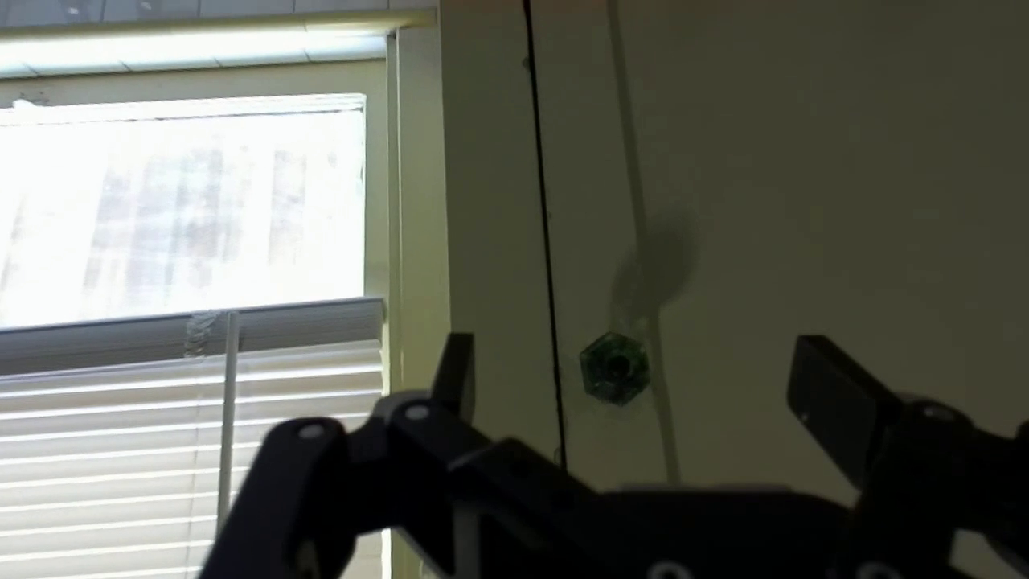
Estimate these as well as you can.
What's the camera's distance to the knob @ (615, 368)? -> about 234 millimeters
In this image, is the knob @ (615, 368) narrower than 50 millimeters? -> yes
